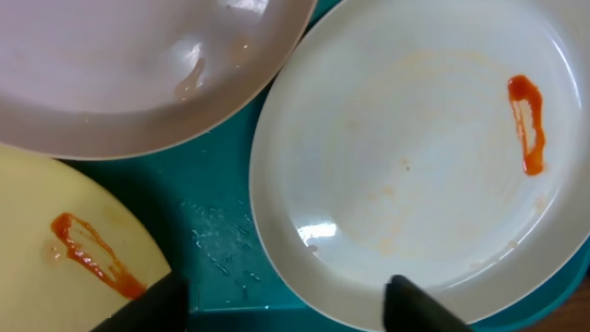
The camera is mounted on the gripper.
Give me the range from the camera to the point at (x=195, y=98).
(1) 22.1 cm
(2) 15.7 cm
2
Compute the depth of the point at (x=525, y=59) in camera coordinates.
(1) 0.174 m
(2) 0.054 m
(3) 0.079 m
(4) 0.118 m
1
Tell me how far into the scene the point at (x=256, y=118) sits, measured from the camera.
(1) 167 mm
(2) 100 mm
1
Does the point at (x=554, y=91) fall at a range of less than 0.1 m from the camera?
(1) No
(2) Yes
1
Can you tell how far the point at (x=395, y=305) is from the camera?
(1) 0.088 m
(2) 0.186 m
1
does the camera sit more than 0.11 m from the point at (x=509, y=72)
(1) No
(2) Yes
2
